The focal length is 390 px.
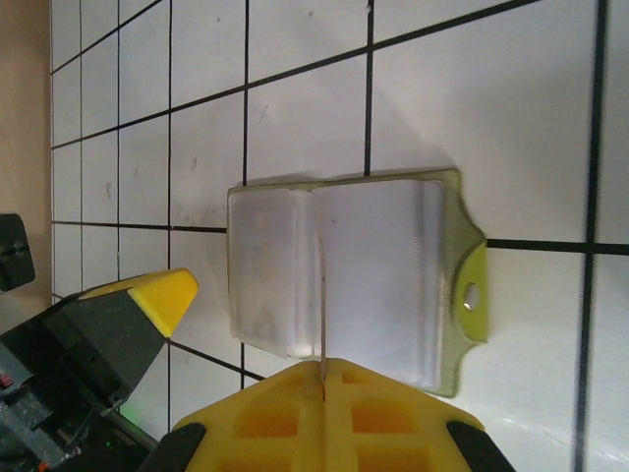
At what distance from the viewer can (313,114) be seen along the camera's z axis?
0.23 metres

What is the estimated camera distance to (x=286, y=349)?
8.96 inches

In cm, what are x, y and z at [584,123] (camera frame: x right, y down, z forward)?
(10.2, -4.4, 14.4)

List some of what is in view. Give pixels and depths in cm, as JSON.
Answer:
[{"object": "thin credit card", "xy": [321, 284], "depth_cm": 21.2}]

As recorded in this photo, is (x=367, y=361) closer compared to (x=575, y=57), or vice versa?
(x=575, y=57)

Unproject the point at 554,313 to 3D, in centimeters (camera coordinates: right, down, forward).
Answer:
(9.5, 2.9, 15.2)

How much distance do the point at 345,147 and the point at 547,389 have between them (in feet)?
0.48

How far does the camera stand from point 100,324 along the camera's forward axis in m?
0.21

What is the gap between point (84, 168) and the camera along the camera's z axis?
452 millimetres

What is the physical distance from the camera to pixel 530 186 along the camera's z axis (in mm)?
157

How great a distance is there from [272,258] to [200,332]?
117 millimetres

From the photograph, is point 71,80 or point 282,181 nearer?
point 282,181

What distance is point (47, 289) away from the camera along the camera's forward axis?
0.58m

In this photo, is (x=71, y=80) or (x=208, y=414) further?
(x=71, y=80)

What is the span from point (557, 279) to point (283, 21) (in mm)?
212

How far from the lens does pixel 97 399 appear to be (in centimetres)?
21.1

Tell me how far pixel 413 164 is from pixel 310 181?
6.5cm

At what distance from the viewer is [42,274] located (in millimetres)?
572
